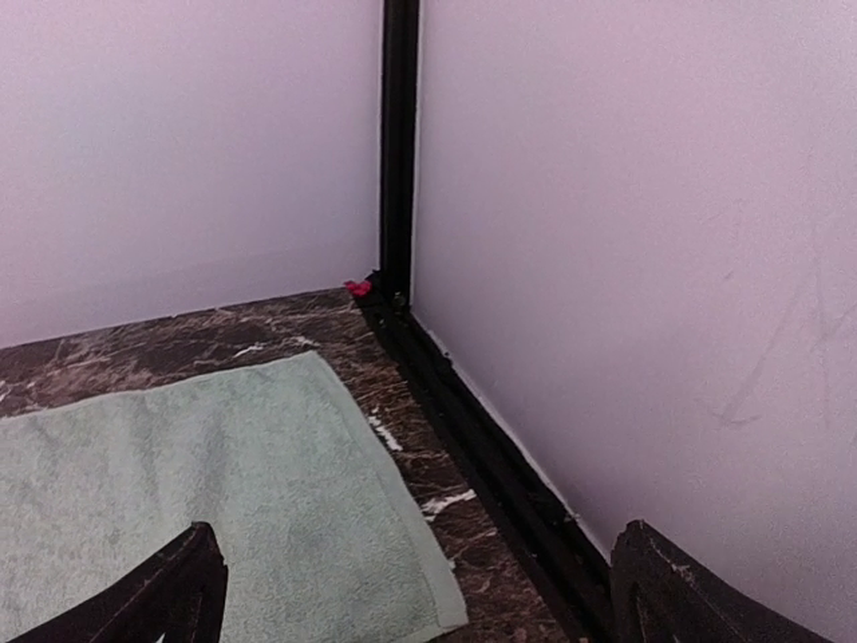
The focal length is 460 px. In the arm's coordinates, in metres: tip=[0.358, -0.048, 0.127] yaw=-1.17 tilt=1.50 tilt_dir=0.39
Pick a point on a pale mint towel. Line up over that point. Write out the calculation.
Pale mint towel: at (265, 452)
Spot straight below the gripper: below the picture
Offset right in the picture ≈ -0.092 m
Offset up in the picture ≈ 0.143 m
Picture right, in the arm's axes = (cos(yaw), sin(yaw)) = (cos(-1.17), sin(-1.17)) = (0.390, -0.921)
Picture up, in the arm's axes = (-sin(yaw), cos(yaw)) = (0.921, 0.390)
Move = offset right × picture right + offset up × picture up = -0.092 × (0.390, -0.921) + 0.143 × (0.921, 0.390) = (0.096, 0.141) m
Target = tip + move = (0.358, -0.048) + (0.096, 0.141) = (0.454, 0.093) m
Length of the move = √(0.096² + 0.141²) = 0.171 m
Lined up before moving (within 0.02 m)? 0.171 ≥ 0.02, so no
